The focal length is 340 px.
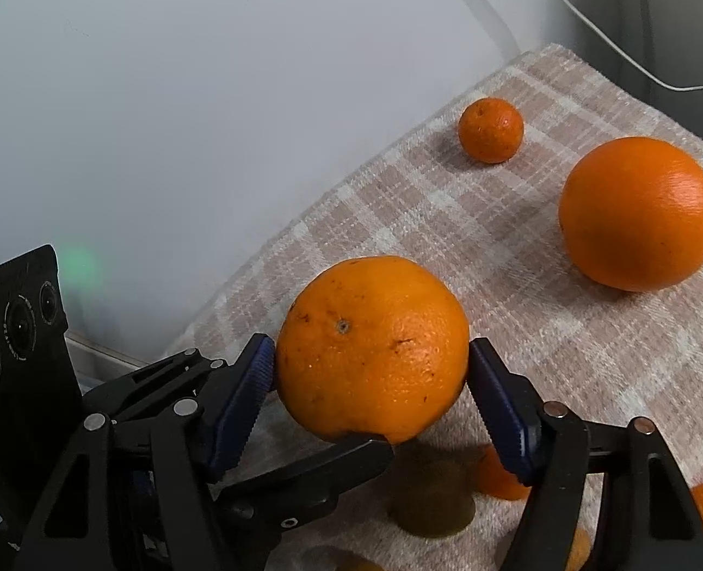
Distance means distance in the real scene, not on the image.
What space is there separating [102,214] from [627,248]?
0.864 feet

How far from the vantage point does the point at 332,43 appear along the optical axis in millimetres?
148

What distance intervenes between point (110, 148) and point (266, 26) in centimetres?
10.7

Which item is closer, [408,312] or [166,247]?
[408,312]

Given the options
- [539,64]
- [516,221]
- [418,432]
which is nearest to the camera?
[418,432]

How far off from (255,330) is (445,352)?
131 millimetres

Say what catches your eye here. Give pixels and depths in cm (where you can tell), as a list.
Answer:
- pale wall (147,75): 12.1 cm
- white cable (681,89)
- small mandarin (491,129): 15.2 cm

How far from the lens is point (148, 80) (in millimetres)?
123

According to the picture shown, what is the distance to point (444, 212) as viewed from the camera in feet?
0.566

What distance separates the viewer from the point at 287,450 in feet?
0.506

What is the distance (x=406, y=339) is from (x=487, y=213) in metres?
0.099

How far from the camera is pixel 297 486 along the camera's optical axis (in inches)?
3.16

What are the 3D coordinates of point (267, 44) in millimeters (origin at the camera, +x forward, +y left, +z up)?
(137, 46, 123)

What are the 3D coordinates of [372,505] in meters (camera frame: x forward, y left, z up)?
(0.125, -0.008, -0.098)

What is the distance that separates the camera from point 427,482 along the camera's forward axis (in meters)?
0.107

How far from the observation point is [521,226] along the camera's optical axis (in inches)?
5.85

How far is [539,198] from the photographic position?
0.149m
